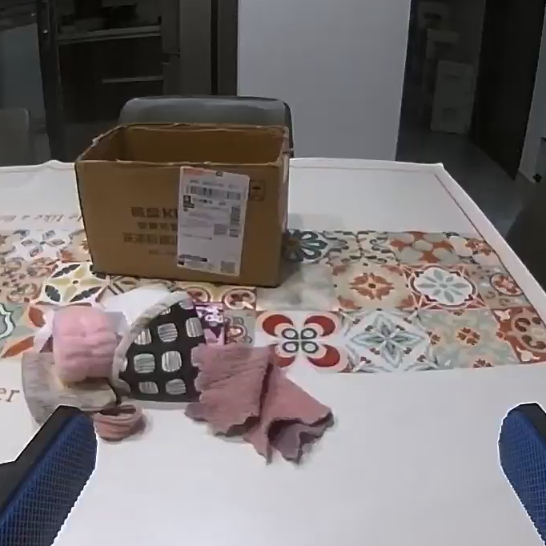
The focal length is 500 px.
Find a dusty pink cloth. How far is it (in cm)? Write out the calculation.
Location: (250, 397)
Edge pixels: (192, 358), (318, 437)
Span in pixels = sqrt((318 - 192)^2 + (437 - 358)^2) = 149 px
True span: about 11.9 cm
Distance from the camera = focal length * true span / span in pixels = 500 * 11.9 / 149 = 39.9 cm
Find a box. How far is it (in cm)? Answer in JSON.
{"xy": [229, 220], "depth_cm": 51.9}
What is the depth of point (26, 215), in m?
0.71
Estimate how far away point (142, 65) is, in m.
3.30
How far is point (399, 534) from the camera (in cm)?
30.8
